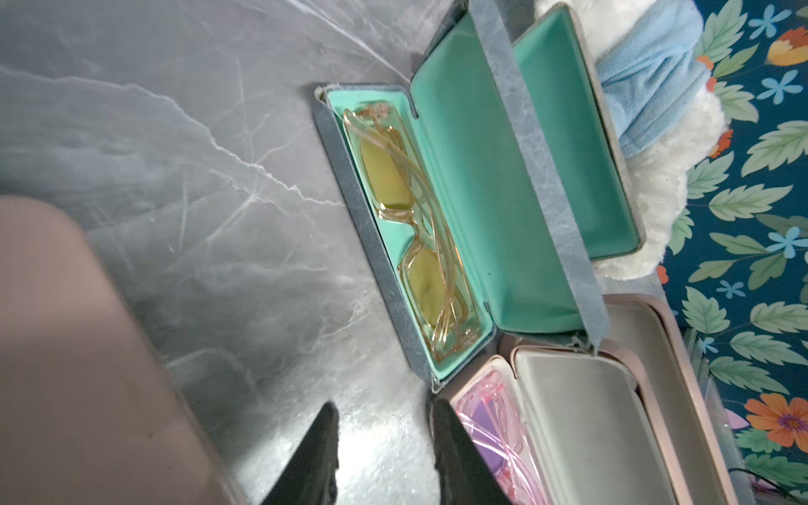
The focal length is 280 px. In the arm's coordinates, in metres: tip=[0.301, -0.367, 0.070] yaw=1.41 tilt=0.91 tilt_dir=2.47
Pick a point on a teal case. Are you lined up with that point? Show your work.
Teal case: at (450, 109)
Going straight down, the gripper lands at: (334, 390)
Gap right in the image ≈ 0.044 m
Gap up in the image ≈ 0.145 m
Image right, in the arm's axes = (cos(yaw), sin(yaw)) = (cos(1.41), sin(1.41)) = (0.160, 0.987)
Image up, in the arm's axes = (-sin(yaw), cos(yaw)) = (-0.987, 0.160)
Move = gap right × image right + gap up × image up = 0.044 × (0.160, 0.987) + 0.145 × (-0.987, 0.160) = (-0.136, 0.067) m
Goal = tip + move = (0.301, -0.367) + (-0.136, 0.067) = (0.165, -0.300) m
Distance to move = √((-0.136)² + 0.067²) = 0.152 m
Lined up (within 0.02 m)? 0.152 ≥ 0.02, so no
